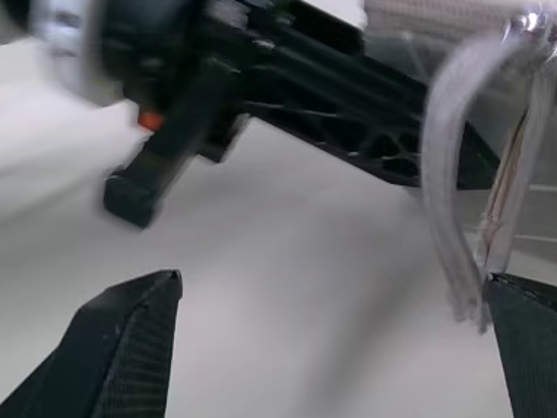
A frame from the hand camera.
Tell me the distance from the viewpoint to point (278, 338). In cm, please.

About 19 centimetres.

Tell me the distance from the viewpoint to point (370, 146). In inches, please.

About 6 inches.

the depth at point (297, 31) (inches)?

About 6 inches.

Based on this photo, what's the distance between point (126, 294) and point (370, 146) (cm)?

About 10 centimetres.

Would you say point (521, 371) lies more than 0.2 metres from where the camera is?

No.

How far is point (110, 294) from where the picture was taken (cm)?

About 8 centimetres.

